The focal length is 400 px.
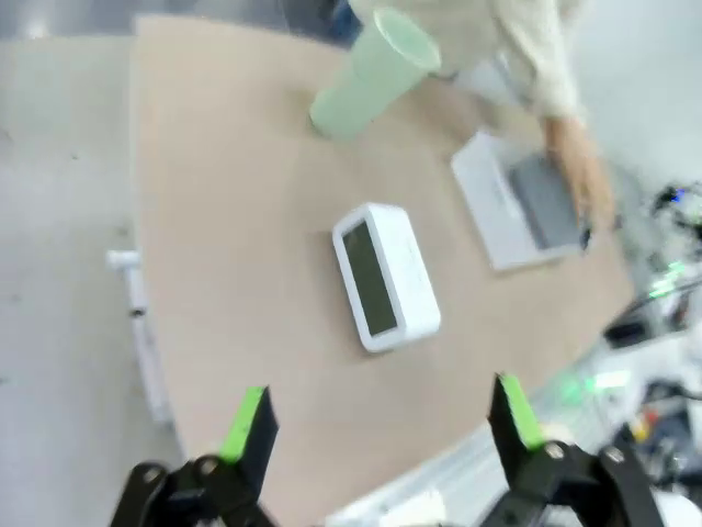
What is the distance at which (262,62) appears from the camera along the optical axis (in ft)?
1.544

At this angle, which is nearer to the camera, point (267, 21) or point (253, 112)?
point (253, 112)

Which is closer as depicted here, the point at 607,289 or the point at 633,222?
the point at 607,289

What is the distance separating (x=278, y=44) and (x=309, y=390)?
0.464 m

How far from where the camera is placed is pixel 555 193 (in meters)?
0.651

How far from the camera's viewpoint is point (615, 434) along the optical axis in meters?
0.883

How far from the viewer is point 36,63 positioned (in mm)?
975

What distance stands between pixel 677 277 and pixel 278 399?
205.3cm

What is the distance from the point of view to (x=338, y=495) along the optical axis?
319mm

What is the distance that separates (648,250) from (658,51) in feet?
6.506

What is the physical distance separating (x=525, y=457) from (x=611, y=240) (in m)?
1.135

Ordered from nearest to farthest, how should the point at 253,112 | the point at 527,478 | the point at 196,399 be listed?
1. the point at 527,478
2. the point at 196,399
3. the point at 253,112

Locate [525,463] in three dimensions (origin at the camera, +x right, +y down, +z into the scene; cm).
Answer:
(4.5, 5.0, 8.7)

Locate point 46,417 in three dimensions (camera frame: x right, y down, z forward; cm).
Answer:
(-77.7, 37.9, 75.2)

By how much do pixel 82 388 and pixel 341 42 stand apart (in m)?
1.038

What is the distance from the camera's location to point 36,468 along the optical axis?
0.685 meters

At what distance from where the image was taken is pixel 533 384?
0.525m

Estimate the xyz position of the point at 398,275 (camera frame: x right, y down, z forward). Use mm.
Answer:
(43, 5, 354)

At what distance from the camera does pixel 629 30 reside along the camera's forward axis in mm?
1988

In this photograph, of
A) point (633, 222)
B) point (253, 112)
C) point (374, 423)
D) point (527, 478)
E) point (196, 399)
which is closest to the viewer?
point (527, 478)

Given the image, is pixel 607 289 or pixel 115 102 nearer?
pixel 607 289

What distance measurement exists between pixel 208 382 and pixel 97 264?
893 millimetres

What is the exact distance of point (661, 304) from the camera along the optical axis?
1.564m
